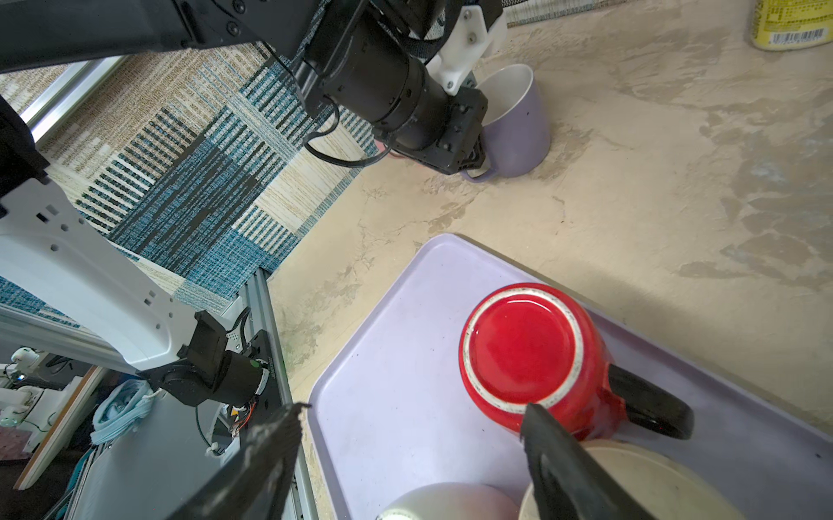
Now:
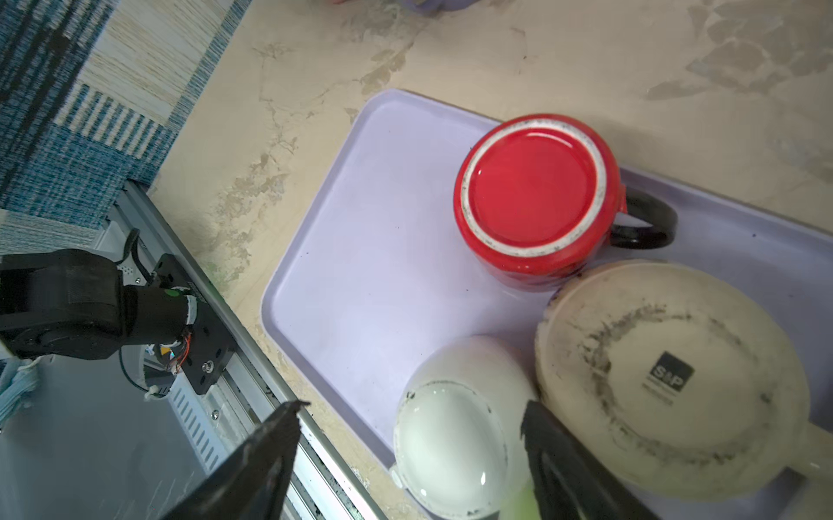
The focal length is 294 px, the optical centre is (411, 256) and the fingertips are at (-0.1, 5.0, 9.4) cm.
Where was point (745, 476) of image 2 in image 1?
out of view
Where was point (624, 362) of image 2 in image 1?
out of view
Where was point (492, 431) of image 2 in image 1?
out of view
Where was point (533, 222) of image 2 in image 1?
[517, 380]
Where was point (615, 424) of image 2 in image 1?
out of view
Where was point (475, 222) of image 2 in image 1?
[470, 366]
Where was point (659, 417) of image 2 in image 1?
out of view
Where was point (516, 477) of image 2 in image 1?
out of view
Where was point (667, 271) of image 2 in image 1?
[643, 466]
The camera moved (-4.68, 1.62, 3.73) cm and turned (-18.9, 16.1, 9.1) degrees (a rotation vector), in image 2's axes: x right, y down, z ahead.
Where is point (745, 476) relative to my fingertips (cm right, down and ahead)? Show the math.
Same point in image 1: out of view, so can't triangulate
Depth ~ 10.3 cm
Right of the camera ~ 11.8 cm
Down from the camera ~ 7.3 cm
Offset = (right, down, depth) - fingertips = (11.8, 7.3, 10.3) - (-0.1, 5.0, 9.4) = (11.9, 2.3, 0.9) cm
If I closed now, would that point be between the fingertips? no
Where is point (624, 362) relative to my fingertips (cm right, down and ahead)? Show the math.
Same point in image 1: out of view, so can't triangulate
Depth ~ 11.8 cm
Right of the camera ~ 8.6 cm
Down from the camera ~ 4.0 cm
Offset = (right, down, depth) - fingertips = (8.6, 4.0, 11.8) - (-0.1, 5.0, 9.4) = (8.7, -1.0, 2.4) cm
If I closed now, would that point be between the fingertips? no
